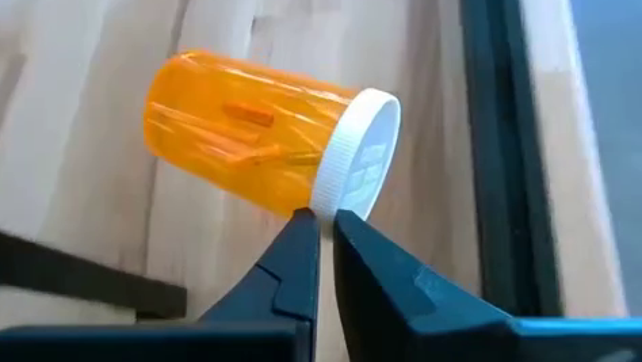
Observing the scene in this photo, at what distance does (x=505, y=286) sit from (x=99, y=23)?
0.775ft

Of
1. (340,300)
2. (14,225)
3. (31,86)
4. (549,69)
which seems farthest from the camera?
(31,86)

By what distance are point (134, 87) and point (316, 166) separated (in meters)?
0.15

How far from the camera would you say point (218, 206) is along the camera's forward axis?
182mm

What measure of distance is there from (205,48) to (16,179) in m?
0.11

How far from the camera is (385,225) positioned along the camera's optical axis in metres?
0.17

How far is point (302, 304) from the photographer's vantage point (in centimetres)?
6.4

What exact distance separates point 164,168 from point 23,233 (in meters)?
0.07

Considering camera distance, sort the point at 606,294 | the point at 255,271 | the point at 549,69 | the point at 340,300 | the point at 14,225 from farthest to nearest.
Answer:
the point at 14,225 > the point at 549,69 > the point at 606,294 > the point at 340,300 > the point at 255,271

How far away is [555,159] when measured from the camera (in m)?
0.15

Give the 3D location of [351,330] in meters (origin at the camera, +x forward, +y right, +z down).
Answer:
(0.090, 0.006, 0.030)

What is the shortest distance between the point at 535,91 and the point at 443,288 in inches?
4.62

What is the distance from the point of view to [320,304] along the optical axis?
6.32 inches

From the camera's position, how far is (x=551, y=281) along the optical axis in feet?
0.45

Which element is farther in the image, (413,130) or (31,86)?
(31,86)

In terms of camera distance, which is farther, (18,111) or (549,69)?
(18,111)

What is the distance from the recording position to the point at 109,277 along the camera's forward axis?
0.409 feet

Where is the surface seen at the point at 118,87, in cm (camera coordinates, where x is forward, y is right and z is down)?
(21.6, -10.2, -4.7)

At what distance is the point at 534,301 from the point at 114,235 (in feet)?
0.52

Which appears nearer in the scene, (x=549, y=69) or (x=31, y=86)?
(x=549, y=69)

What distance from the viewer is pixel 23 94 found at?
0.23m

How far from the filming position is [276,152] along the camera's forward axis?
11.4 centimetres

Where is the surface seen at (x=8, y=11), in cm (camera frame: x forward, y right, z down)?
(25.3, -19.0, -10.3)
